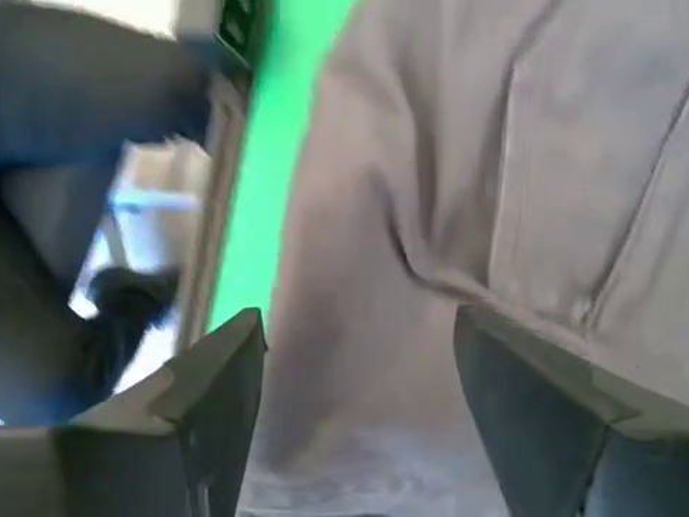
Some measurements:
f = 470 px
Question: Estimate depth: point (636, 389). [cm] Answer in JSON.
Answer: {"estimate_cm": 7.0}

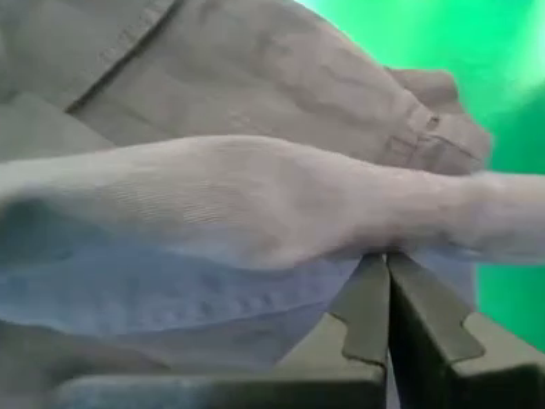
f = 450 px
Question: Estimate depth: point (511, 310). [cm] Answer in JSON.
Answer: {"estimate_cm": 20.5}

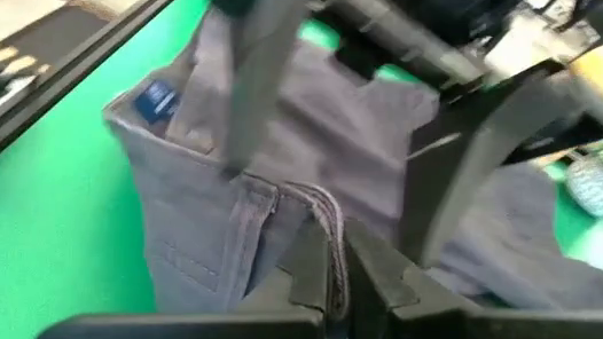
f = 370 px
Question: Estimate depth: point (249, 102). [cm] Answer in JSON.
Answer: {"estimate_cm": 12.3}

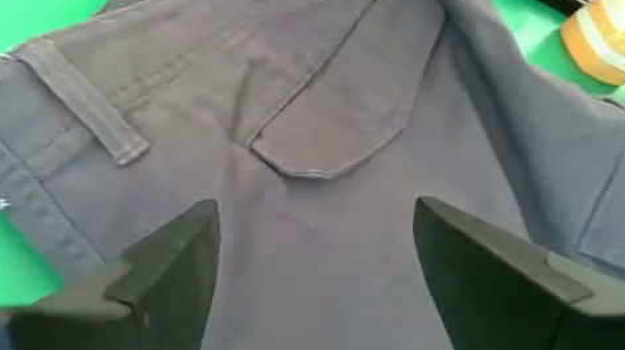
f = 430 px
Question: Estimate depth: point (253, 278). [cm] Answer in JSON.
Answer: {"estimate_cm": 17.1}

